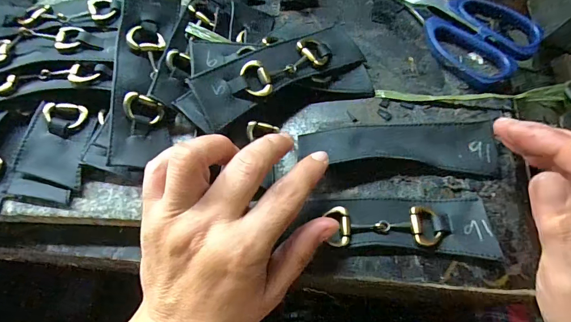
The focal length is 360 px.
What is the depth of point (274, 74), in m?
0.256
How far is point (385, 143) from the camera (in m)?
0.246
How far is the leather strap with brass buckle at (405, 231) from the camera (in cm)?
23.2
